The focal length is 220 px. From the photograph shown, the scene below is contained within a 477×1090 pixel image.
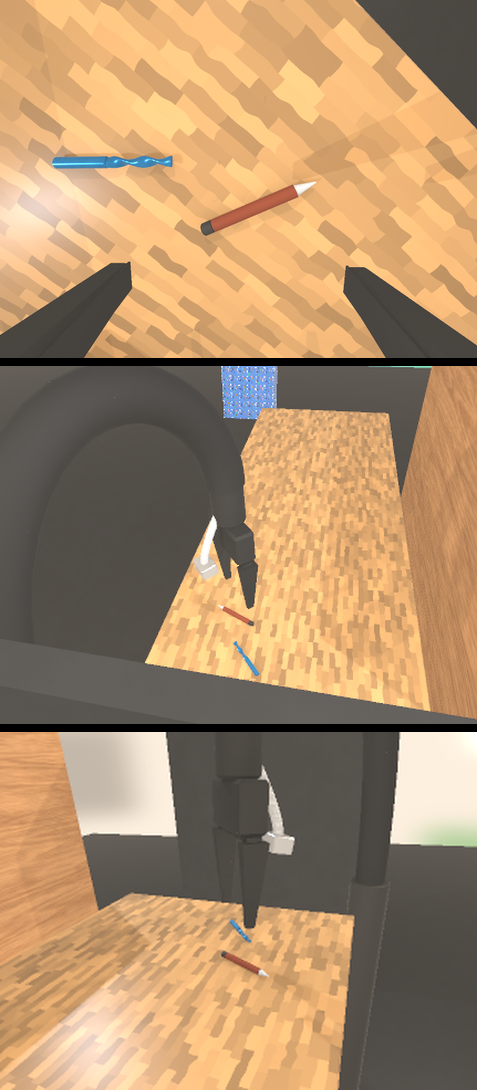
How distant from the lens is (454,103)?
2.823ft

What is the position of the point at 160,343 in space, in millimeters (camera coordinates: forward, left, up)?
(204, 73, -154)

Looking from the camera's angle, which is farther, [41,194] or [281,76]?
[41,194]

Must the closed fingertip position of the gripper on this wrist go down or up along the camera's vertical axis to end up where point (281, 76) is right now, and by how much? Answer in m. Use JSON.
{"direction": "up", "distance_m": 0.115}

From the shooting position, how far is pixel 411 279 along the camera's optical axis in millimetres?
186

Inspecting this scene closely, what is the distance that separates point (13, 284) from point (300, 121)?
0.28 meters

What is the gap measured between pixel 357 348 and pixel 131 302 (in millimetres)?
211

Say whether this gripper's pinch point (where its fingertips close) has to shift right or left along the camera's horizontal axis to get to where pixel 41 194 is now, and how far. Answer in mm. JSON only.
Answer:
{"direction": "left", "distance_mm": 159}

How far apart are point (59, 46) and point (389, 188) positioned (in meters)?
0.27

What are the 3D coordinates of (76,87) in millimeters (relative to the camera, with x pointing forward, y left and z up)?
(159, 118, 67)

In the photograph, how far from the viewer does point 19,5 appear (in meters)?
0.15

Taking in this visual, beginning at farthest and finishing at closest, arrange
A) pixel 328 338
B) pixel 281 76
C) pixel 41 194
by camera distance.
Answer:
pixel 328 338 > pixel 41 194 > pixel 281 76

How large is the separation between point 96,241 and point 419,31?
46.37 inches

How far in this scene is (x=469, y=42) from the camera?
0.82 metres

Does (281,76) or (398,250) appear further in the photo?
(398,250)

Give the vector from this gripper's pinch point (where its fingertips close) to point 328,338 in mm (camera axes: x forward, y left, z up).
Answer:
(106, -82, -103)

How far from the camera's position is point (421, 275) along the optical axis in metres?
0.18

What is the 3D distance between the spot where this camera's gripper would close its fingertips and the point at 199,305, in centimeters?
12.9

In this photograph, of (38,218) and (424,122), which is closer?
(424,122)

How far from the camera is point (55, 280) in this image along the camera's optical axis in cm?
19.2

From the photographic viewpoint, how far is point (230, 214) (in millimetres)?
168

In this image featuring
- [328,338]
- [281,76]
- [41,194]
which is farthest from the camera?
[328,338]

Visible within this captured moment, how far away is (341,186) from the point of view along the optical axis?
171 millimetres

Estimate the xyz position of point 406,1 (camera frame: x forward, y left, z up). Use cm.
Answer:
(79.3, -61.3, 64.6)

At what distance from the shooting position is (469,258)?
18.1 centimetres

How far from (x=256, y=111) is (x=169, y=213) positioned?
106 mm

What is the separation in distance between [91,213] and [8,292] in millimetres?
115
